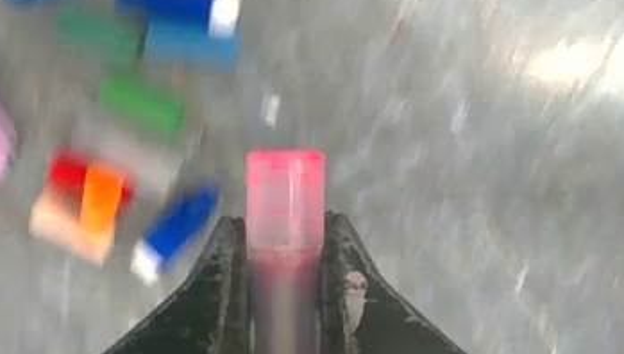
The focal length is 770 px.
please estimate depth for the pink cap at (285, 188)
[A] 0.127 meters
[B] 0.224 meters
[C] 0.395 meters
A
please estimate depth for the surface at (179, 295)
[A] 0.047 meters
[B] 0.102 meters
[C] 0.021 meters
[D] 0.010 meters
B
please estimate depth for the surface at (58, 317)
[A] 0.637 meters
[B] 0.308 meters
B
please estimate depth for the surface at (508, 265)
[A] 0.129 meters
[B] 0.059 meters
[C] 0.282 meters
C
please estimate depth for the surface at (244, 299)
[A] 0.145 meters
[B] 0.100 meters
B
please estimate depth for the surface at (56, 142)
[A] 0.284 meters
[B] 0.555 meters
A
